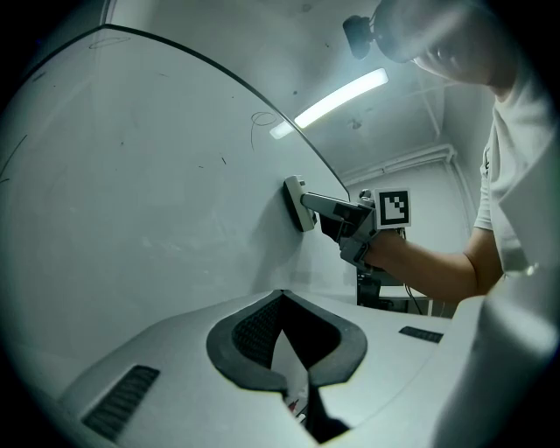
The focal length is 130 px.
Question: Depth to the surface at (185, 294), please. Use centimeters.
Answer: 10.9 cm

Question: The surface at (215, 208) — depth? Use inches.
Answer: 6.0 in

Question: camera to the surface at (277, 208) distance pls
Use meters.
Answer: 0.240 m

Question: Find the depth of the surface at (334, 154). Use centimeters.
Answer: 216.6 cm

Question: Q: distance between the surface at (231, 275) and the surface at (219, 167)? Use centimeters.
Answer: 14.3 cm

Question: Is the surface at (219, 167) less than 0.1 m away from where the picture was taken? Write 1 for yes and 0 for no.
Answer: 0

